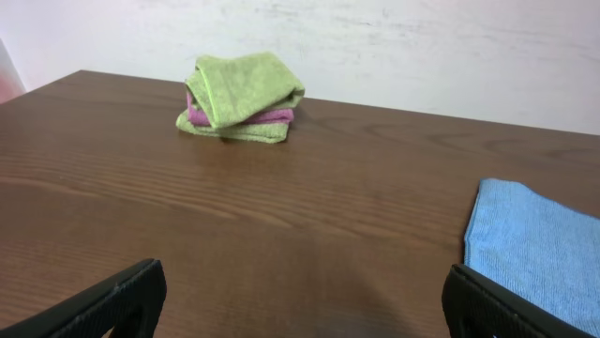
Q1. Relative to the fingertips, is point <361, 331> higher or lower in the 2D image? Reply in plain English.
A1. Point <361, 331> is lower in the 2D image.

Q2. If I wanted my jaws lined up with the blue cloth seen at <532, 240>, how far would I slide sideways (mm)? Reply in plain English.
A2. Laterally, the blue cloth seen at <532, 240> lies away from the gripper tips by 258 mm to the right.

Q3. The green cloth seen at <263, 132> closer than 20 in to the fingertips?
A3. yes

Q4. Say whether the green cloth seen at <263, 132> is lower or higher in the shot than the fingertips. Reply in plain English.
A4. The green cloth seen at <263, 132> is higher in the shot.

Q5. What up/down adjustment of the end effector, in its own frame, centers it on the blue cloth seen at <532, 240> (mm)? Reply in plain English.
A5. For the arm to point straight at the blue cloth seen at <532, 240>, its up/down shift in the tool frame is 149 mm down.

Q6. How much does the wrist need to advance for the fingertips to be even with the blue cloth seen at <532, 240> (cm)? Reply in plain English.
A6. The gripper's remaining advance to be level with the blue cloth seen at <532, 240> is 19.9 cm.

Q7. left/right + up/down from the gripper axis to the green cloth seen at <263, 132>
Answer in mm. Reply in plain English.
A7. The in-plane displacement from the gripper axis to the green cloth seen at <263, 132> amounts to 58 mm to the left and 81 mm down.

